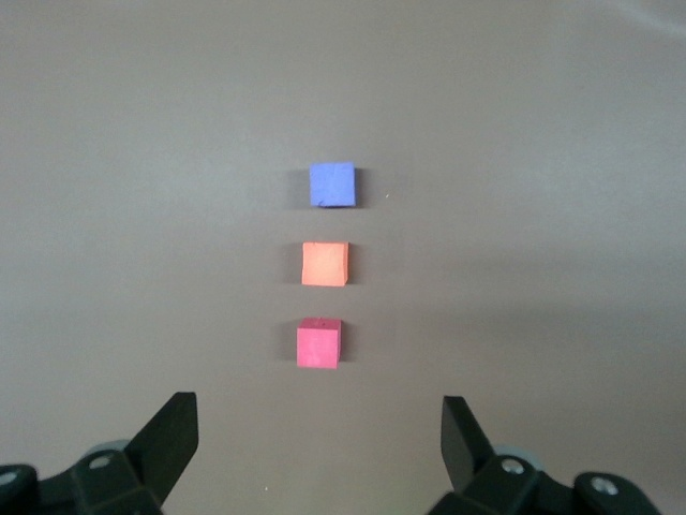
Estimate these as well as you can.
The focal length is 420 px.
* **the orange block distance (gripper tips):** 44.0 cm
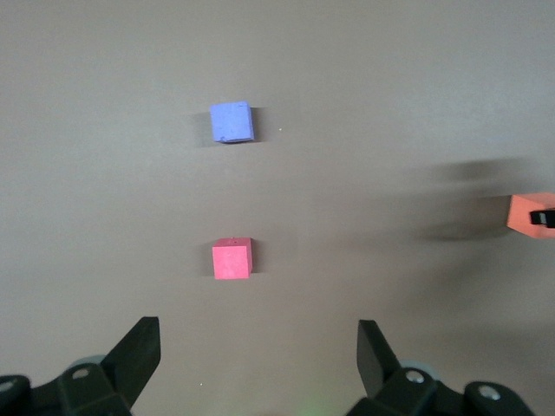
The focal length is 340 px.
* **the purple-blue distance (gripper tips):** 44.3 cm
